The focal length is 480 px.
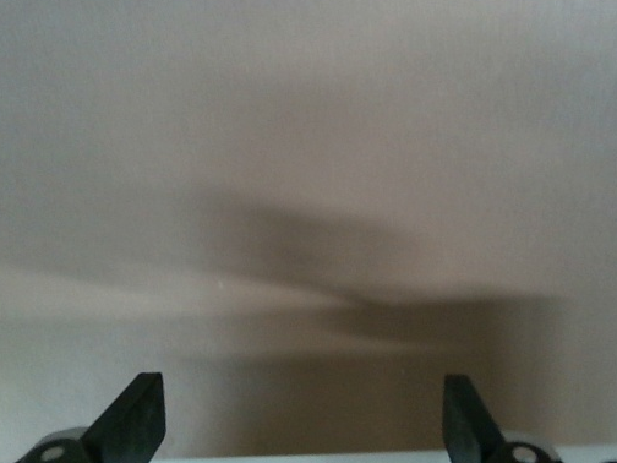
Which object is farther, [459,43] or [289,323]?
[289,323]

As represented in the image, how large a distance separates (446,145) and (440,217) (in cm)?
2.9

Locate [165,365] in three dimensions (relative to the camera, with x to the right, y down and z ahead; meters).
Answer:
(-0.071, 0.067, 0.243)

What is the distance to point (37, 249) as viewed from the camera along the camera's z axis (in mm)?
220

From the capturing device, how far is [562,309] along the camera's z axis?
197 millimetres

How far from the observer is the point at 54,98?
18.4 cm

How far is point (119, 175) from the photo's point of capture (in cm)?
19.7

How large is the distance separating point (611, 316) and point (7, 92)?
0.855 feet

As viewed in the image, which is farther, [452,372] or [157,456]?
[157,456]

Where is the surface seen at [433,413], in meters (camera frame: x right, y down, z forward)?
(0.062, 0.090, 0.233)

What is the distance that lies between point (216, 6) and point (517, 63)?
0.338 feet

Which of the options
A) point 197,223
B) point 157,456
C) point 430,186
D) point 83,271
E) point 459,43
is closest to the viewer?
point 459,43

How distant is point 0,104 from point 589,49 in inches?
8.49

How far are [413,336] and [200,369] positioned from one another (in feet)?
0.351

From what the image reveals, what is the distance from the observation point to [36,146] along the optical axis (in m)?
0.196

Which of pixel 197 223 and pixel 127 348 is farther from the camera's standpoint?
pixel 127 348

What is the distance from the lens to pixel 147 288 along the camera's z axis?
0.222 meters

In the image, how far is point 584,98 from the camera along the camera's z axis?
15.7 cm

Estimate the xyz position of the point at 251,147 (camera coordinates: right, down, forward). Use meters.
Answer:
(-0.022, -0.032, 0.183)

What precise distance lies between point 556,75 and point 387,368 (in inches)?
5.69

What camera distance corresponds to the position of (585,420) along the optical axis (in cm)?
22.6

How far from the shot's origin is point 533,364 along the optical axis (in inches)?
8.39

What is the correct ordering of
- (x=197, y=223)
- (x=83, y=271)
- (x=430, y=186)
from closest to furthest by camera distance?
(x=430, y=186)
(x=197, y=223)
(x=83, y=271)
